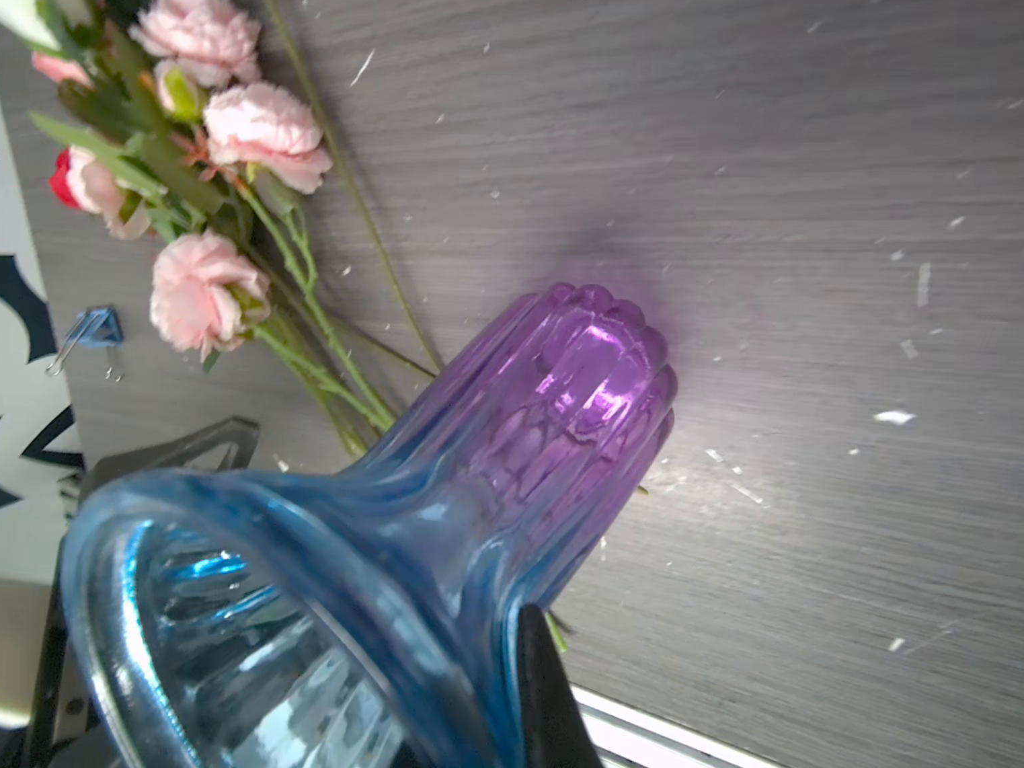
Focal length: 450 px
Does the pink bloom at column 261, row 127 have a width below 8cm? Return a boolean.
True
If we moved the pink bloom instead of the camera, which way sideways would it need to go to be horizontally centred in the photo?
Right
